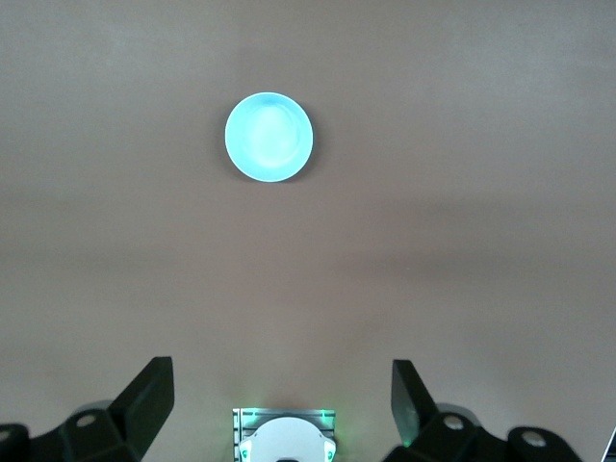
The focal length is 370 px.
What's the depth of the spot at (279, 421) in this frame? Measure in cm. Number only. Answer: 69.8
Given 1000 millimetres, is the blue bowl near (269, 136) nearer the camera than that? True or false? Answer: True.
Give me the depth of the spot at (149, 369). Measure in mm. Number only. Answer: 135
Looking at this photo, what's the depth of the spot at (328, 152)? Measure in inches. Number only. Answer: 22.2
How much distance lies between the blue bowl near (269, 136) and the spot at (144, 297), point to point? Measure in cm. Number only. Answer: 34.5
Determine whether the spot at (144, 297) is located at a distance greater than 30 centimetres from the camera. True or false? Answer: True.
